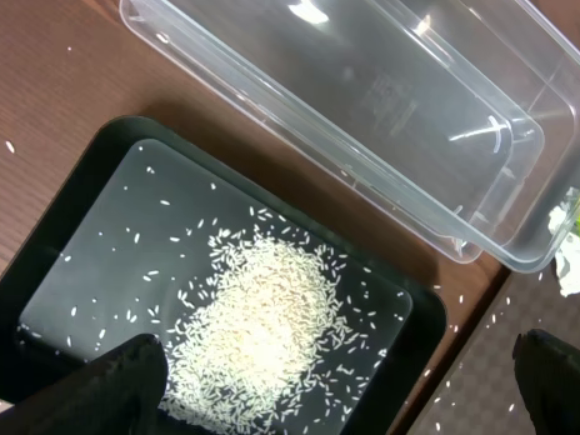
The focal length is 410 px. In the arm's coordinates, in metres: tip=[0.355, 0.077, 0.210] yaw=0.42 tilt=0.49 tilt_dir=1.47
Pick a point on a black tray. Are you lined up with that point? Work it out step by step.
Black tray: pixel (79, 266)
Going straight down, the gripper lands at: (260, 246)
Error right in the image ~ -0.121 m
Error up in the image ~ -0.012 m
Image right, in the arm's axes = (cos(yaw), sin(yaw)) = (cos(0.42), sin(0.42)) = (0.913, 0.408)
Image up, in the arm's axes = (-sin(yaw), cos(yaw)) = (-0.408, 0.913)
Move = error right * image right + error up * image up = -0.121 * (0.913, 0.408) + (-0.012) * (-0.408, 0.913) = (-0.106, -0.060) m
Goal = tip + move = (0.355, 0.077) + (-0.106, -0.060) = (0.249, 0.017) m
Length of the move = sqrt((-0.106)**2 + (-0.060)**2) = 0.122 m
Lined up (within 0.02 m)? 0.122 >= 0.02, so no
